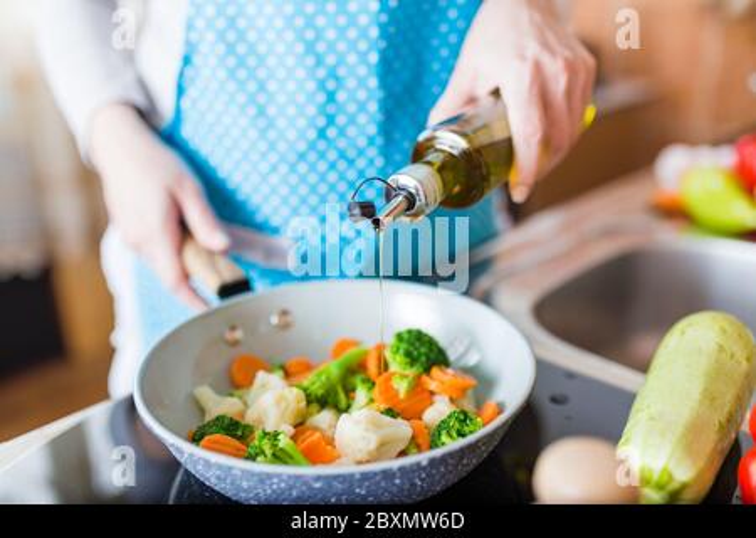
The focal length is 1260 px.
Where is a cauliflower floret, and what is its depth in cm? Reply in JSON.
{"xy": [370, 436], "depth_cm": 67.4}
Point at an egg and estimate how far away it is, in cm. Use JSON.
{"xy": [580, 474], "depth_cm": 68.0}
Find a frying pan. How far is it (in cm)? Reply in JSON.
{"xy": [313, 337], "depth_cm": 82.3}
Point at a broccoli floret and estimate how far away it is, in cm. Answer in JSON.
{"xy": [333, 380], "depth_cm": 75.6}
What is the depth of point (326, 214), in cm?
91.2
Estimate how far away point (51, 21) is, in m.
0.95
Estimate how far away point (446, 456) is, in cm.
65.1
